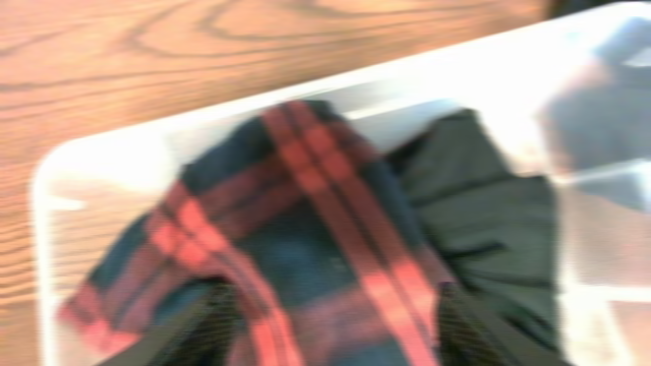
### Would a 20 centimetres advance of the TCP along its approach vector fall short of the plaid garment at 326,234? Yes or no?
no

